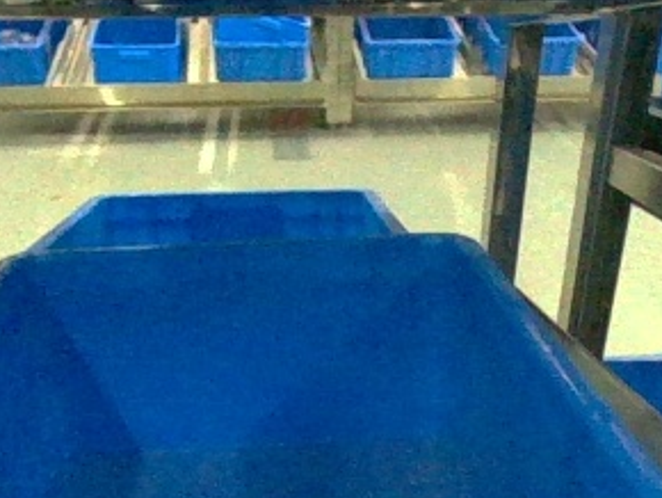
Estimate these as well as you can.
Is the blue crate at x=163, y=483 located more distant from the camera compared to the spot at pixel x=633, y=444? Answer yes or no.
yes
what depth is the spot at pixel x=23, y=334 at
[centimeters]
60.7 centimeters
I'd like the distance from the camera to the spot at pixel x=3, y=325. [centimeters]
57.5 centimeters
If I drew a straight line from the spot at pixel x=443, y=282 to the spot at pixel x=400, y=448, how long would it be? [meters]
0.133 meters
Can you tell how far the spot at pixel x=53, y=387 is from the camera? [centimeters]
64.1 centimeters
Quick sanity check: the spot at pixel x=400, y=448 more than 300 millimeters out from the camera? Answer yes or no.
yes
